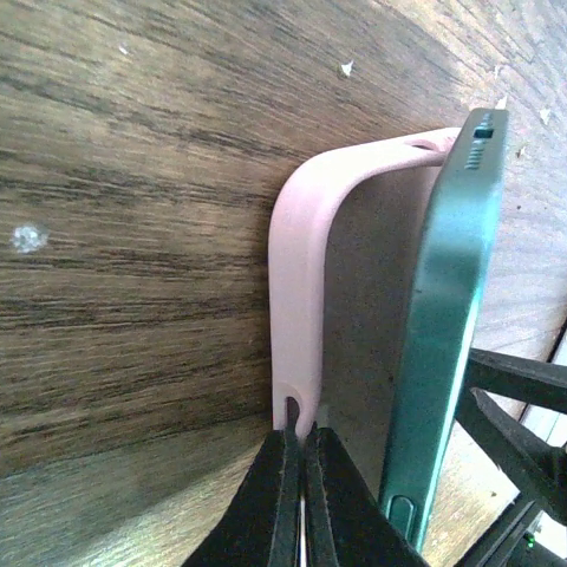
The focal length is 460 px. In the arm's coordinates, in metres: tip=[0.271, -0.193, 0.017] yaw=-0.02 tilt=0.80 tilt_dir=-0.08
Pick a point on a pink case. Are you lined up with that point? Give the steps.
Pink case: at (297, 295)
Where the gripper would land, going straight down: (265, 428)
Offset right in the picture ≈ -0.001 m
Offset up in the picture ≈ 0.038 m
Picture right, in the arm's axes = (cos(yaw), sin(yaw)) = (cos(-0.02), sin(-0.02)) = (1.000, -0.020)
Picture up, in the arm's axes = (-sin(yaw), cos(yaw)) = (0.020, 1.000)
Move = offset right * picture right + offset up * picture up = -0.001 * (1.000, -0.020) + 0.038 * (0.020, 1.000) = (0.000, 0.038) m
New position = tip + move = (0.271, -0.193) + (0.000, 0.038) = (0.271, -0.155) m
Distance to move = sqrt(0.000^2 + 0.038^2) = 0.038 m
Lined up (within 0.02 m)? 0.038 >= 0.02, so no
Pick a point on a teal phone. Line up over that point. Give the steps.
Teal phone: at (448, 331)
Where the gripper would land, going straight down: (265, 428)
Offset right in the picture ≈ 0.001 m
Offset up in the picture ≈ 0.042 m
Picture right, in the arm's axes = (cos(yaw), sin(yaw)) = (cos(-0.02), sin(-0.02)) = (1.000, -0.020)
Picture up, in the arm's axes = (-sin(yaw), cos(yaw)) = (0.020, 1.000)
Move = offset right * picture right + offset up * picture up = 0.001 * (1.000, -0.020) + 0.042 * (0.020, 1.000) = (0.002, 0.042) m
New position = tip + move = (0.271, -0.193) + (0.002, 0.042) = (0.273, -0.151) m
Distance to move = sqrt(0.002^2 + 0.042^2) = 0.042 m
Lined up before moving (within 0.02 m)? 0.042 >= 0.02, so no
